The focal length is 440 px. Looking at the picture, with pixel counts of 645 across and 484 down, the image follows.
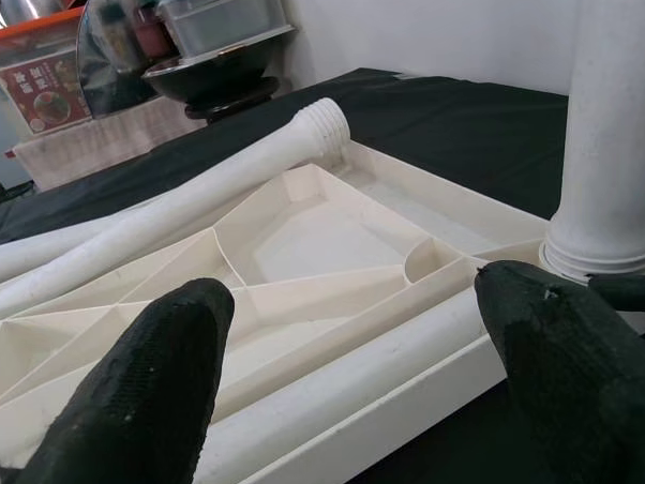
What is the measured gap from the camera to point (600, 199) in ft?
0.61

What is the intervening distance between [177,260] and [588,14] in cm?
29.3

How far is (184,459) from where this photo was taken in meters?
0.07

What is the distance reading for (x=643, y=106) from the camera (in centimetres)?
16.1

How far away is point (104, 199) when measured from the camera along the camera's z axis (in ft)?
1.93

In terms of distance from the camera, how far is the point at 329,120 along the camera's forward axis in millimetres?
407

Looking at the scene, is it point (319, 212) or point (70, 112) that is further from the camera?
point (70, 112)

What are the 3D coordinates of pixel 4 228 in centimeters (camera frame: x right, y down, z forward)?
(-42.3, -1.8, 57.8)

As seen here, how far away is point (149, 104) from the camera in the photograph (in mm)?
1221

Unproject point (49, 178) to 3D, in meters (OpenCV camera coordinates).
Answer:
(-0.756, -0.177, 1.202)

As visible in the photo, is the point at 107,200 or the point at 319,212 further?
the point at 107,200

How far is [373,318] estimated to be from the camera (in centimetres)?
22.5

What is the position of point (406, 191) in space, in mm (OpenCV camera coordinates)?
(73, -44, 375)

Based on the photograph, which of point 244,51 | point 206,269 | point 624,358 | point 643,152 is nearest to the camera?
point 624,358

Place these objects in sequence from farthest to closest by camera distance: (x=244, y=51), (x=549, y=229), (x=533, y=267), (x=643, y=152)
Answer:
(x=244, y=51) → (x=549, y=229) → (x=643, y=152) → (x=533, y=267)

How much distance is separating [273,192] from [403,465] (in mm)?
276

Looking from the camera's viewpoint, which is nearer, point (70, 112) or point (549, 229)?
point (549, 229)

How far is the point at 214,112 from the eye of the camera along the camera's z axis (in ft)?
3.42

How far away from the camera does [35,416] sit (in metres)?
0.23

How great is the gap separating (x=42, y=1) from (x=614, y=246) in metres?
1.53

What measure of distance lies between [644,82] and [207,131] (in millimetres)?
667

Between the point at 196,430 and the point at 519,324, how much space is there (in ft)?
0.21

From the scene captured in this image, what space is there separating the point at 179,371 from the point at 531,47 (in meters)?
0.57
